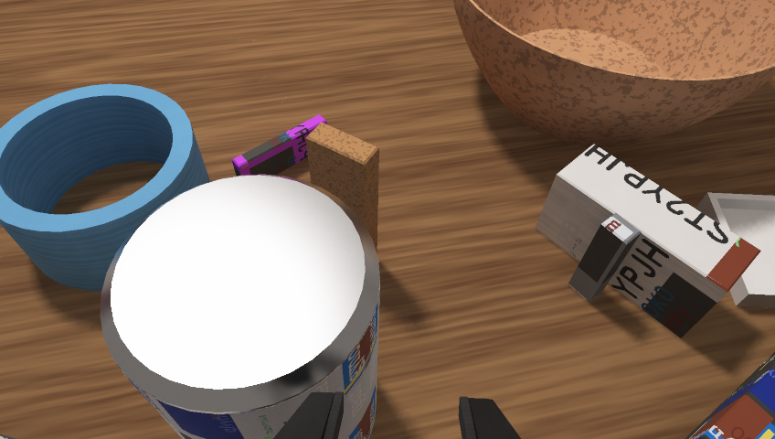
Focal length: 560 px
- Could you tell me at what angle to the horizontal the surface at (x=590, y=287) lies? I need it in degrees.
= 90
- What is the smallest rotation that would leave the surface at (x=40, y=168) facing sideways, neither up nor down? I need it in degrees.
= 0
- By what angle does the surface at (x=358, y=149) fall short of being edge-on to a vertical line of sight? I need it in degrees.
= 90
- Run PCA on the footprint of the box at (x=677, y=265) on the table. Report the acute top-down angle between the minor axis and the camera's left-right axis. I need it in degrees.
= 45
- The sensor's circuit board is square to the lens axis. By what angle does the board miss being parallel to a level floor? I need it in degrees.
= 37
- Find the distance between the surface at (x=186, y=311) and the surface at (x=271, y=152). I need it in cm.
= 17
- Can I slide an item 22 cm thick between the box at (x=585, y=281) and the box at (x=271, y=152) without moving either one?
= No
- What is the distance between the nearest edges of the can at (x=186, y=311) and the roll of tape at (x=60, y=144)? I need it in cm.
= 6
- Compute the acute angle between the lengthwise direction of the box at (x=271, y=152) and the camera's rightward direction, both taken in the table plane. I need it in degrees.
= 40
